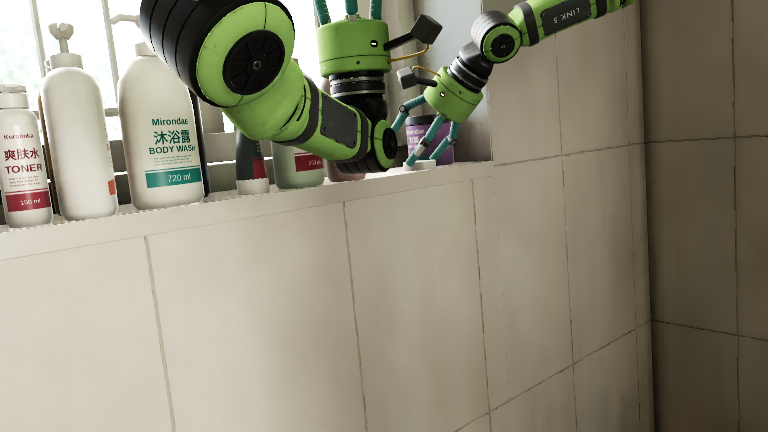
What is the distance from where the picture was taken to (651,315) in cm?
148.2

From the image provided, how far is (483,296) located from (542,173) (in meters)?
0.286

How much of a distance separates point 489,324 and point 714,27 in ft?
2.729

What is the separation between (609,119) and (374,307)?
76.5 cm

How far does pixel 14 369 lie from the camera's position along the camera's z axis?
0.587 m

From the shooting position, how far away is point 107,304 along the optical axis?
0.642 meters

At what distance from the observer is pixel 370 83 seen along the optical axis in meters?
0.651

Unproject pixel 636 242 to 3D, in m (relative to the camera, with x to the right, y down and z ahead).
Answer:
(0.616, 0.065, 1.422)

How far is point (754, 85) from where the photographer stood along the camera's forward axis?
4.042 ft

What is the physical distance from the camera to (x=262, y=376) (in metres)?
0.770

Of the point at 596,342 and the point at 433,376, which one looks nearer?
the point at 433,376

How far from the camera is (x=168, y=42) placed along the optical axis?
15.62 inches

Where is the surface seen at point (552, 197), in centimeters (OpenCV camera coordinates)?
(34.2, -3.8, 118.5)

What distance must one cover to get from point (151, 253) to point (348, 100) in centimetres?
28.6

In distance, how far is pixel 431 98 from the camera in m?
0.921

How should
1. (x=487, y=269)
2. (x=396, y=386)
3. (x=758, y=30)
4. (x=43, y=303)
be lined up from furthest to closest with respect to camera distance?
(x=758, y=30), (x=487, y=269), (x=396, y=386), (x=43, y=303)

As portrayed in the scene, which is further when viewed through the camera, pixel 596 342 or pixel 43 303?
pixel 596 342

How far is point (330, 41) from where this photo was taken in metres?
0.639

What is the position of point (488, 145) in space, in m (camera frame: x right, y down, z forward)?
(0.190, -0.128, 1.059)

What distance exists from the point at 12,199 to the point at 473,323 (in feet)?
2.392

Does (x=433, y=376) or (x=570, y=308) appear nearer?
(x=433, y=376)

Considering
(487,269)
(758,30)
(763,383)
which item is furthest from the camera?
(763,383)

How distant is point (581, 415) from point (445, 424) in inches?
17.49
